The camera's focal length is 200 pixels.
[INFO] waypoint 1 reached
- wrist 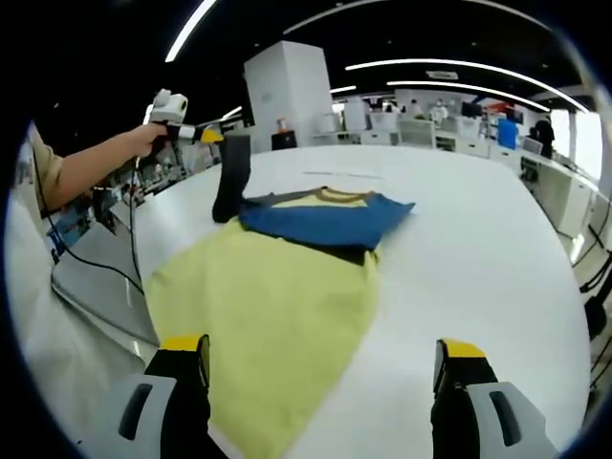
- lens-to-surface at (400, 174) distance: 48.8 cm
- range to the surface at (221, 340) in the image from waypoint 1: 16.5 cm
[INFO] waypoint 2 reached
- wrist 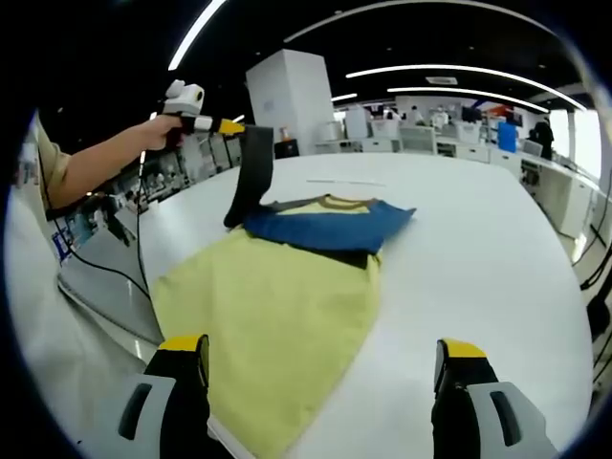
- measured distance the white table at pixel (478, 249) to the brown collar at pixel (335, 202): 30.1 cm
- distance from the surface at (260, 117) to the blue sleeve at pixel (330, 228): 382.4 cm
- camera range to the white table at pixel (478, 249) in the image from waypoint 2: 20.5 cm
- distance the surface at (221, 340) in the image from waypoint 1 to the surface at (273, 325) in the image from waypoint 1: 5.6 cm
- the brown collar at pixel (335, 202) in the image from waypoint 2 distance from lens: 43.2 cm
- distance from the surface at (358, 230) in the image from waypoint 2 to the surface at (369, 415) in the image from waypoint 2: 23.4 cm
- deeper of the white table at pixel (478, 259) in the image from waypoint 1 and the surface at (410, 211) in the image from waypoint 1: the surface at (410, 211) in the image from waypoint 1
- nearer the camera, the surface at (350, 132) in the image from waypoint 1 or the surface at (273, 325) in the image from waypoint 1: the surface at (273, 325) in the image from waypoint 1
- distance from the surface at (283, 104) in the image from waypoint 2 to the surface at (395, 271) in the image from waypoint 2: 350.5 cm
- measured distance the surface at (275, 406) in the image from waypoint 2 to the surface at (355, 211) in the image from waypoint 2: 32.9 cm
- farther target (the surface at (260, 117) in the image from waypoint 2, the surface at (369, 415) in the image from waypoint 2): the surface at (260, 117) in the image from waypoint 2
